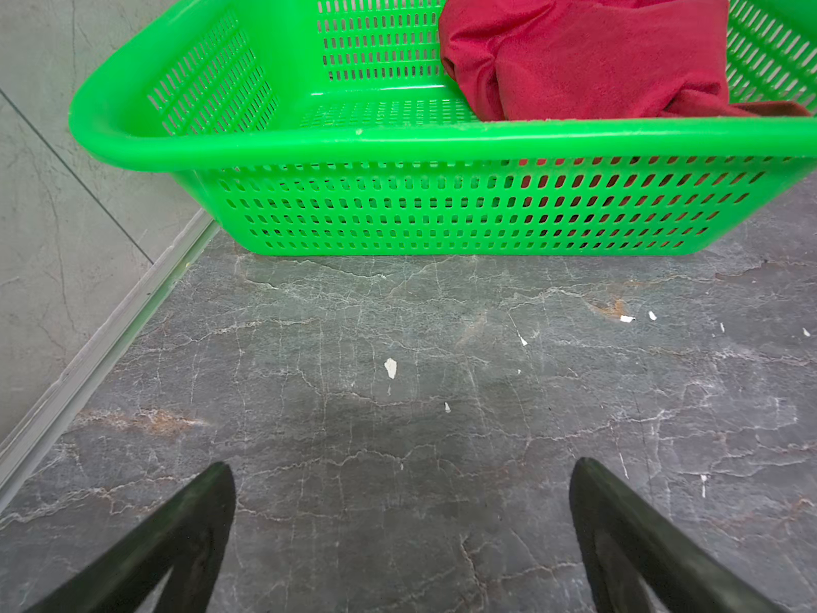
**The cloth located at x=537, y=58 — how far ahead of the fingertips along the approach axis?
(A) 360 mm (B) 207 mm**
(B) 207 mm

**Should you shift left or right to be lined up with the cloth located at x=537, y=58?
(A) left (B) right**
(B) right

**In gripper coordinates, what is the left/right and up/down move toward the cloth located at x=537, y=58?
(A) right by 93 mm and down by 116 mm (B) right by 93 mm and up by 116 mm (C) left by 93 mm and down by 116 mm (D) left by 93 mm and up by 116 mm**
(B) right by 93 mm and up by 116 mm

